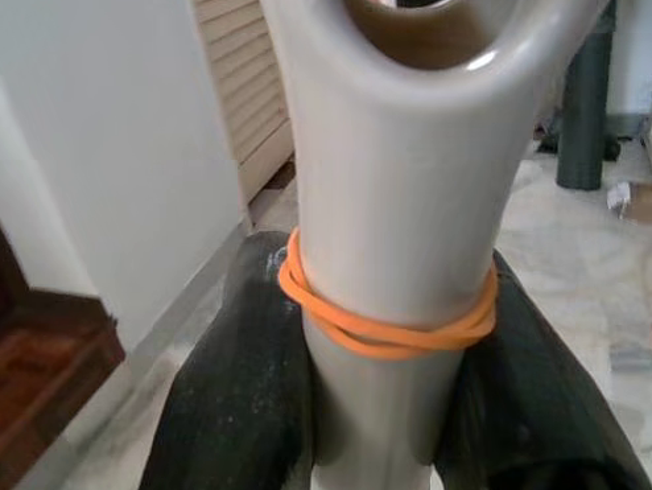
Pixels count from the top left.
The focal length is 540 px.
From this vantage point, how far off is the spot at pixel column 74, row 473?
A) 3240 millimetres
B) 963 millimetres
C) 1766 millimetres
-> B)
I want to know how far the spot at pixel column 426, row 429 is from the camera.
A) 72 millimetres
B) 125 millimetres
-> A)
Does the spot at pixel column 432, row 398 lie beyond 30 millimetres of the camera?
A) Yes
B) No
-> A)
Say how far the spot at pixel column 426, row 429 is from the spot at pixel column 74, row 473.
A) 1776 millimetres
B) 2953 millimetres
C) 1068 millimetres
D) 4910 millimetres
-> C)
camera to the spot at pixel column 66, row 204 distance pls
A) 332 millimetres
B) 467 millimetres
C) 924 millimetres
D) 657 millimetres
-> C)
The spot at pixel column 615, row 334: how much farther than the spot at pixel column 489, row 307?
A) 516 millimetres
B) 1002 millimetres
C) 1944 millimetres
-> B)
